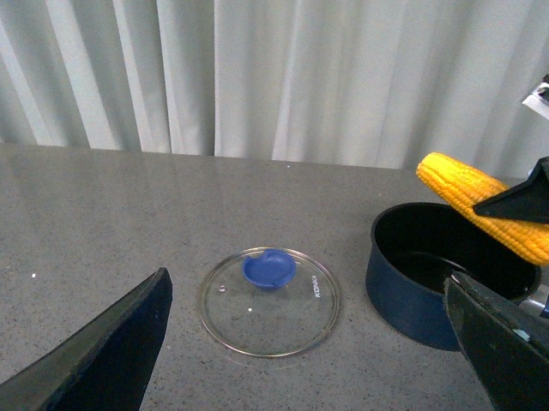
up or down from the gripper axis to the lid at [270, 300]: down
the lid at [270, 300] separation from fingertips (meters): 0.323
